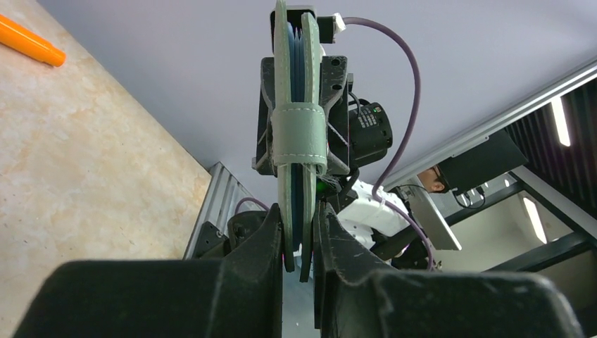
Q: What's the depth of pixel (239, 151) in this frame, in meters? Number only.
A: 0.752
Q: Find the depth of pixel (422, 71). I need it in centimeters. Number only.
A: 67.6
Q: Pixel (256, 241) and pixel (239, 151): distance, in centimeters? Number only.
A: 67.3
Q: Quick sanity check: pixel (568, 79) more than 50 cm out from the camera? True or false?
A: True
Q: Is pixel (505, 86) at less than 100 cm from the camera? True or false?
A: True
